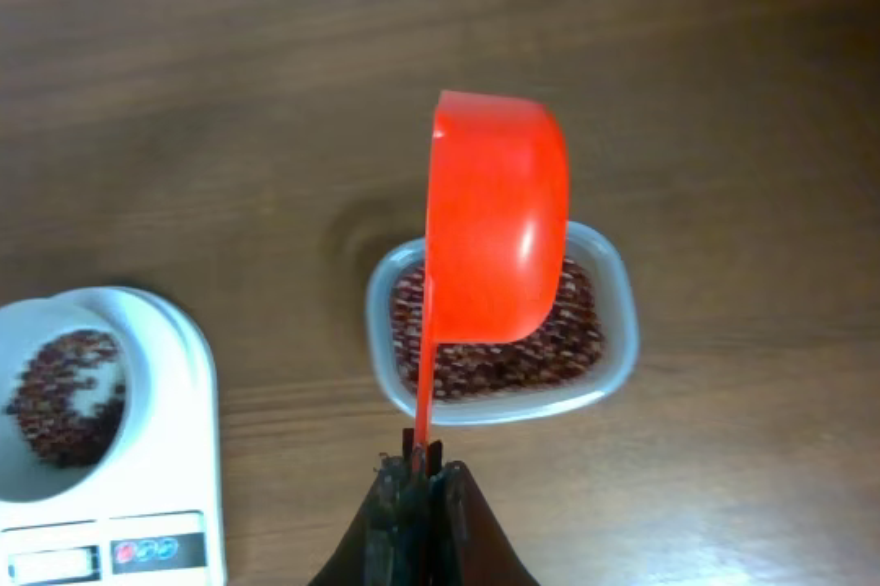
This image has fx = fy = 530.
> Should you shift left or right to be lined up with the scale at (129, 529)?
Left.
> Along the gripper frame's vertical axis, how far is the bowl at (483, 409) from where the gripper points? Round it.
12 cm down.
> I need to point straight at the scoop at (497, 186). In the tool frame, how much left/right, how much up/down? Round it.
1 cm to the right / 5 cm up.
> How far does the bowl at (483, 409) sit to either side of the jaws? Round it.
3 cm to the right.
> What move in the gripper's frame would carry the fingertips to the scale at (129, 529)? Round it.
21 cm to the left / 23 cm down / 19 cm forward.
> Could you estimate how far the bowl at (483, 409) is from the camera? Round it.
About 32 cm.
